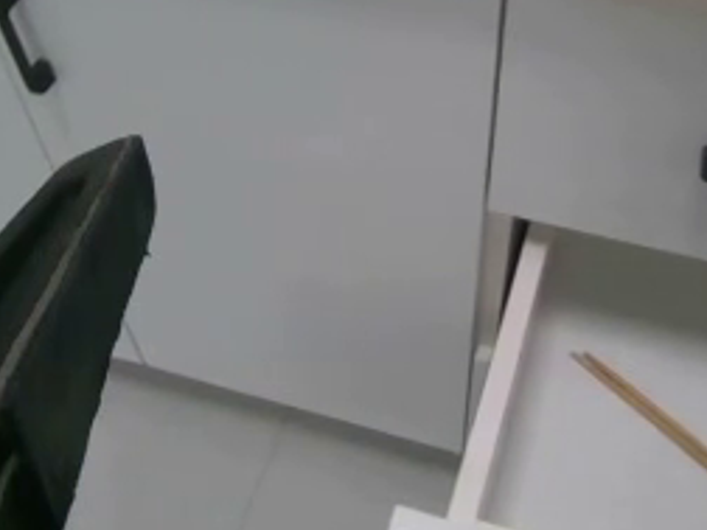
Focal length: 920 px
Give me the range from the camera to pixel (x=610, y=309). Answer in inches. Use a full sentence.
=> The camera sees pixel (x=610, y=309) at a depth of 31.5 inches.
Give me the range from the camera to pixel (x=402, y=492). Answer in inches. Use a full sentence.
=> The camera sees pixel (x=402, y=492) at a depth of 42.0 inches.
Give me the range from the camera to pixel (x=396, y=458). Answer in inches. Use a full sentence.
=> The camera sees pixel (x=396, y=458) at a depth of 42.7 inches.
